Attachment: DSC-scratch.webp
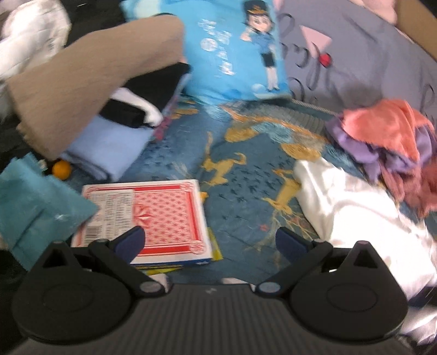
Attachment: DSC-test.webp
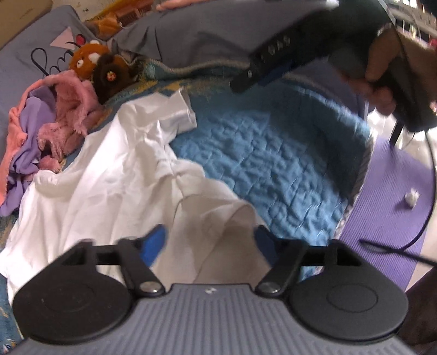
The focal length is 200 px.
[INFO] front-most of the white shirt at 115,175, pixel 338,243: pixel 338,243
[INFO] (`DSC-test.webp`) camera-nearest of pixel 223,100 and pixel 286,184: pixel 286,184
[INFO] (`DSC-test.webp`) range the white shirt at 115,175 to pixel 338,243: 0.261 m
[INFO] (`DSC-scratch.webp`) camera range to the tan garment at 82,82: 0.206 m
